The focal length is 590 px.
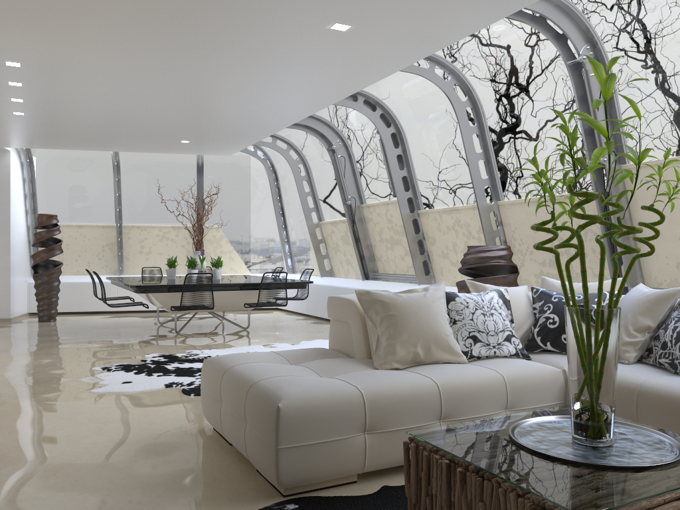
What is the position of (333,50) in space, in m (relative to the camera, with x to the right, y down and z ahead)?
(-0.06, -1.76, 5.07)

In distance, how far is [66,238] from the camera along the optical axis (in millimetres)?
11358

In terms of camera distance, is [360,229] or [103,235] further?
[103,235]

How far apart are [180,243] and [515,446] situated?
1047 centimetres

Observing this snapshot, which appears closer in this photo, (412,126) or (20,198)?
(412,126)

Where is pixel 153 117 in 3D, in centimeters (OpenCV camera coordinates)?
(-240, -177, 758)

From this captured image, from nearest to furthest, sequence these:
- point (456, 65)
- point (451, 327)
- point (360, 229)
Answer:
point (451, 327)
point (456, 65)
point (360, 229)

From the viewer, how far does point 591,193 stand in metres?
2.13

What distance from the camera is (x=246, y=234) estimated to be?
1221 centimetres

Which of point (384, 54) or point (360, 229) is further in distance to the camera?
point (360, 229)

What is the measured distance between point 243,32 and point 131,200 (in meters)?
7.64

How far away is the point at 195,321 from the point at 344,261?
275 cm

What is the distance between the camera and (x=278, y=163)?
37.9 ft

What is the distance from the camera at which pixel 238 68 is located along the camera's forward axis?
5.58 meters

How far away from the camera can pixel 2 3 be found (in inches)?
163

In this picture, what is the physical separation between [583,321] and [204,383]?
2.42 meters

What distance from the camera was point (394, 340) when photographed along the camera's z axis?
3.48m

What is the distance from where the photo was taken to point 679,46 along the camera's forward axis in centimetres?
450

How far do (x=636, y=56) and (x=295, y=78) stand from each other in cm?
306

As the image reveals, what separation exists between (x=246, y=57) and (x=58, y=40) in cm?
154

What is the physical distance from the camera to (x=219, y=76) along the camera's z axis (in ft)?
19.1

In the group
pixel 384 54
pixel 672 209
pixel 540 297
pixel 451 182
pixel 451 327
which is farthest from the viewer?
pixel 451 182

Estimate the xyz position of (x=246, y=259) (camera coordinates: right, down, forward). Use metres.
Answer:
(-1.97, 0.10, 12.36)
